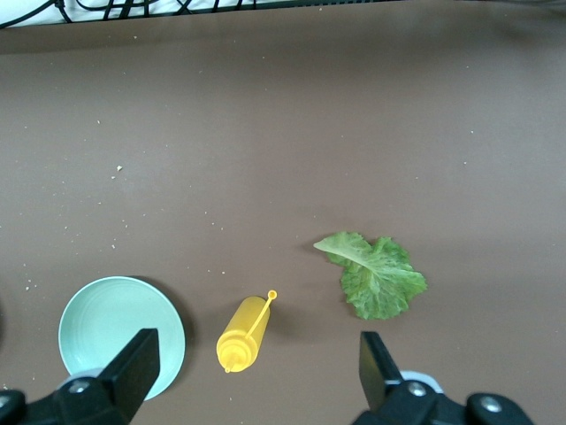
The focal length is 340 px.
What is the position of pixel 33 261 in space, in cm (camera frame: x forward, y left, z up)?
(54.4, 40.5, -7.6)

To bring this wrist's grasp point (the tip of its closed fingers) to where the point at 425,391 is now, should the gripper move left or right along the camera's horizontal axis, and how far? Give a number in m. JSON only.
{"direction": "right", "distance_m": 0.053}

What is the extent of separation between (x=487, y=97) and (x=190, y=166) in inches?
17.64

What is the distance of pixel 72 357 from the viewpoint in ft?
1.74

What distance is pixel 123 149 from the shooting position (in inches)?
20.68

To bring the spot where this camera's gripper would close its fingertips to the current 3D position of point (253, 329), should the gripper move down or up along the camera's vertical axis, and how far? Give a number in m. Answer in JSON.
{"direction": "down", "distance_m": 0.074}

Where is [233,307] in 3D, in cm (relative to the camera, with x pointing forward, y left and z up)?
(52.9, 8.1, -14.5)

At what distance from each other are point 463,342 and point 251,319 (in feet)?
1.07

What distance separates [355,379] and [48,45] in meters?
0.70

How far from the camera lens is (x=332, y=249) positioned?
0.48 metres

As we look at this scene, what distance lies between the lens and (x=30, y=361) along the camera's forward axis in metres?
0.55

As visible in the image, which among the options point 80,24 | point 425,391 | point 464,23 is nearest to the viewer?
point 425,391

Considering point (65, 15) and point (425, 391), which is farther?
point (65, 15)

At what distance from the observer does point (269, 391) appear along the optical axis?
533 millimetres

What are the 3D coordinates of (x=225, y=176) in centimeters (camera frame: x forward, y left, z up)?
(51.8, 9.1, 5.6)

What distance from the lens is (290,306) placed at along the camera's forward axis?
0.52 m

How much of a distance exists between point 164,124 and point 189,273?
0.23 metres

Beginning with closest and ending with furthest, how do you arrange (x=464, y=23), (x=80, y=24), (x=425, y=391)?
(x=425, y=391), (x=464, y=23), (x=80, y=24)

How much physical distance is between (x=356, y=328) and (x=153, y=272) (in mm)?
326

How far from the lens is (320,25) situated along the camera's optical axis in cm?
49.9

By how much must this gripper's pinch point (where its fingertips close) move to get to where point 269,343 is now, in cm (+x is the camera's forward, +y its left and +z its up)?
(36.5, 1.4, -14.0)

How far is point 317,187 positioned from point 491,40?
325mm

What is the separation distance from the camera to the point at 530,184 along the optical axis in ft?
1.62

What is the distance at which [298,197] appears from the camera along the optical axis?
51.4cm

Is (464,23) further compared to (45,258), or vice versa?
(45,258)

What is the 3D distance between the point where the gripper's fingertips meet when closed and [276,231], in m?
0.36
